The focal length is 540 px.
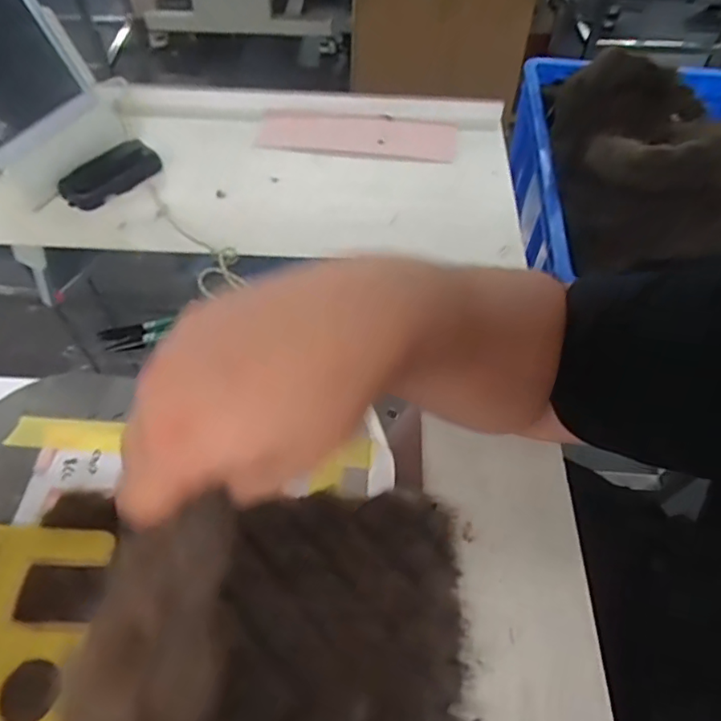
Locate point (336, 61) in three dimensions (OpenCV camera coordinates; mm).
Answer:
(-106, -1342, 2440)

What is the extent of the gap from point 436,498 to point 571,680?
141mm

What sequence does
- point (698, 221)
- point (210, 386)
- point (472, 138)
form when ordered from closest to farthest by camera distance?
point (210, 386) → point (698, 221) → point (472, 138)

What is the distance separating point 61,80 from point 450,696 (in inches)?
26.98

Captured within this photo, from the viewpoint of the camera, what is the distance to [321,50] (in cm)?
245.6

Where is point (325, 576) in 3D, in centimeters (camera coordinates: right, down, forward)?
(-2.2, 13.4, 33.7)

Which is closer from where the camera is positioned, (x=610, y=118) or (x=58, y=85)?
(x=58, y=85)

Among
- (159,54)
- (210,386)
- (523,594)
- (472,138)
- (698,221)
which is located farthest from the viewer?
(159,54)

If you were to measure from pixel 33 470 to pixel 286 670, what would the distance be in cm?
22.8

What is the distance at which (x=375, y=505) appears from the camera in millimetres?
366

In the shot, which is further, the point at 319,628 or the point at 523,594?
the point at 523,594

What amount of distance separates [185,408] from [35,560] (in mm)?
232

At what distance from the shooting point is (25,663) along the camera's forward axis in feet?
1.021

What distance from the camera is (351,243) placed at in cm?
60.5

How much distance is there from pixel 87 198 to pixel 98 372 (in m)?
0.243

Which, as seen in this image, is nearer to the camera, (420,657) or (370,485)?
(420,657)

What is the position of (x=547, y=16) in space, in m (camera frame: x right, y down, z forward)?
(0.744, -1.366, 2.159)

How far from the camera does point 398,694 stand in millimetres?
306

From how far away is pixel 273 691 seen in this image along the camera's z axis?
0.993ft

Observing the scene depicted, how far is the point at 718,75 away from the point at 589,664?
0.885 metres

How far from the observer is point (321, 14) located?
96.59 inches

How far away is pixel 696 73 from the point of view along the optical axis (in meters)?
0.818

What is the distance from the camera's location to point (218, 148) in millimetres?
643
